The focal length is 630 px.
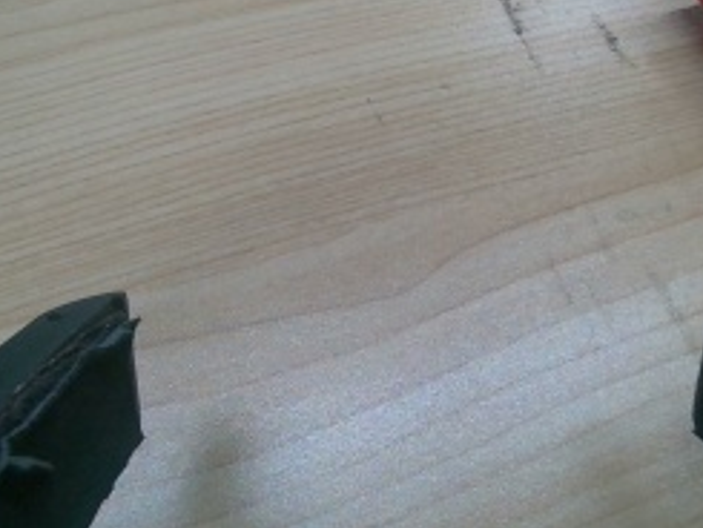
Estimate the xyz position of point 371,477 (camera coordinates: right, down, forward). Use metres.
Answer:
(0.004, 0.039, 0.113)

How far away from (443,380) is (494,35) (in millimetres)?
93

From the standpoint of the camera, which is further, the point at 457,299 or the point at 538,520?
the point at 457,299

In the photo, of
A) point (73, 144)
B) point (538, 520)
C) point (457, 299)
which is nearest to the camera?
point (538, 520)

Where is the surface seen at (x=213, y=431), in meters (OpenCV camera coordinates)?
(-0.027, 0.032, 0.119)

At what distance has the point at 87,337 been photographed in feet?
0.253

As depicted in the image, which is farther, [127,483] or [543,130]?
[543,130]

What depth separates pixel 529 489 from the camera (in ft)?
0.364

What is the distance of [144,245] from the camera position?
0.138 metres

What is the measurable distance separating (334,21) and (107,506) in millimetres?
128

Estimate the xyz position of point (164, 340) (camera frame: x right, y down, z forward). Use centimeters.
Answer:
(-3.9, 1.6, 12.8)

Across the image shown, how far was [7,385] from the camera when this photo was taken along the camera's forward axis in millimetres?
64

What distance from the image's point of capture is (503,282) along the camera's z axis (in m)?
0.130

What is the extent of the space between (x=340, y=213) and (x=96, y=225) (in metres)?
0.056

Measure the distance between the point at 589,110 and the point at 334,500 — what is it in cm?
10.6

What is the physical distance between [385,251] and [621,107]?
6.8 centimetres

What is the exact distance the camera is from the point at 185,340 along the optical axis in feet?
0.419

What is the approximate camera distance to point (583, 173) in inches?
5.55

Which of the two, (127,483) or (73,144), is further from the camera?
(73,144)

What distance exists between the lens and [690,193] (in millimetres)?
137

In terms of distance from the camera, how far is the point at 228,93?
0.517 feet

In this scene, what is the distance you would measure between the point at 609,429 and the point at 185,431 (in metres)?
0.080

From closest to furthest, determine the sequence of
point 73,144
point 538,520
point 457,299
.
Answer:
point 538,520 → point 457,299 → point 73,144
